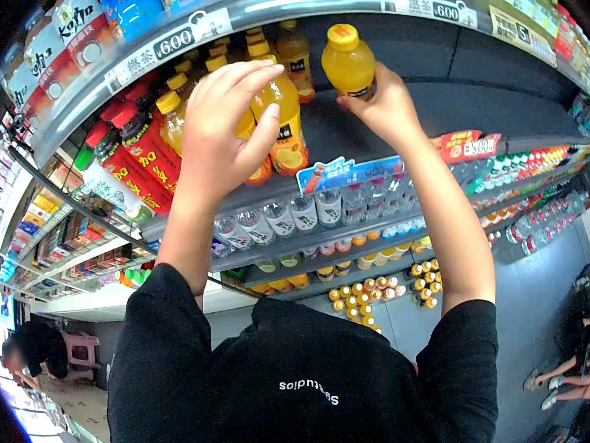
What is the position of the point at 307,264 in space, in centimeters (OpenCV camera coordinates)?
(5.5, 18.8, 98.3)

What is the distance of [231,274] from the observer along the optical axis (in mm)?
897

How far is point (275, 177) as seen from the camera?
38.9 centimetres

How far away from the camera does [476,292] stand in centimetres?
20.5

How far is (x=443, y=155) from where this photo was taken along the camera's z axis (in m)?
0.37

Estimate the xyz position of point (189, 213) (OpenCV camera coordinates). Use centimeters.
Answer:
(-10.8, -0.9, 21.5)

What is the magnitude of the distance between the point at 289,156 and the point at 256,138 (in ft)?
0.56

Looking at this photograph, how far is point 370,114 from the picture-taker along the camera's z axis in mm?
251

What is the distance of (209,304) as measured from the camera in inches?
40.26

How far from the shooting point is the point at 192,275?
0.876 ft

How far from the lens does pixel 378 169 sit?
382 mm

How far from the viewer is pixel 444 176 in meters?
0.23

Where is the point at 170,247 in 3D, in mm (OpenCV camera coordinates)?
(-151, 30, 244)
